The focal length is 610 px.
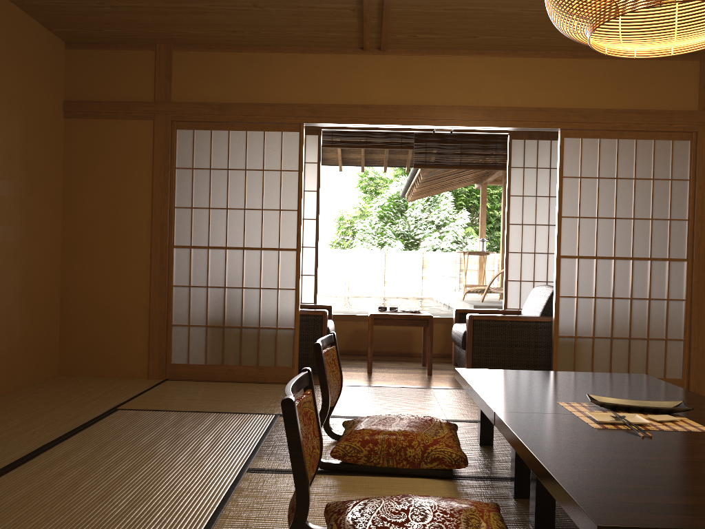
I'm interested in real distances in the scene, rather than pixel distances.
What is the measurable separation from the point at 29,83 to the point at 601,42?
360 centimetres

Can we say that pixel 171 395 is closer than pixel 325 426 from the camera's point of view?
No

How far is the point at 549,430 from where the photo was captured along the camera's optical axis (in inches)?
78.5

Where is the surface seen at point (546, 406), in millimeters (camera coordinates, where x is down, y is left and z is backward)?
(499, -751, -2356)

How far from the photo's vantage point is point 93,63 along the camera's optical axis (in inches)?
180

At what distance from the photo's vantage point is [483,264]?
10294 mm

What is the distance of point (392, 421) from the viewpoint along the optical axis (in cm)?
283

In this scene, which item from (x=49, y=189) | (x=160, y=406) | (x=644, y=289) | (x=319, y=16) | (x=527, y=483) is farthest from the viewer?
(x=644, y=289)

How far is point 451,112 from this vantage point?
4.49 m

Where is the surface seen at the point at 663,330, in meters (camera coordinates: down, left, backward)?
(0.67, -3.83, -7.53)

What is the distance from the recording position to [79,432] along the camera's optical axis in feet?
10.1

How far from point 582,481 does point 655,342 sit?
6.59m

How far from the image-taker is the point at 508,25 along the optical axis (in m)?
4.03

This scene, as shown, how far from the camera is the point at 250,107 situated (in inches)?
178

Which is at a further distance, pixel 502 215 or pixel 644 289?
pixel 502 215

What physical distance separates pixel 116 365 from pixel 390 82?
294 centimetres

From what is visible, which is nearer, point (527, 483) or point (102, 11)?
point (527, 483)

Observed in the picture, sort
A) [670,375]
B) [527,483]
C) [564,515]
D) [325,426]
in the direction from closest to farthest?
[564,515]
[527,483]
[325,426]
[670,375]

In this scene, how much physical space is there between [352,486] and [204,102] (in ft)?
10.5

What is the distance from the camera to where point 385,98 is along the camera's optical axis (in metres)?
4.52

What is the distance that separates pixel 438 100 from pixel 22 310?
128 inches

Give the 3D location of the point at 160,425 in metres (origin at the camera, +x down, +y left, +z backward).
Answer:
(0.80, 1.03, -3.27)

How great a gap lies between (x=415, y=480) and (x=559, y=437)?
801 mm
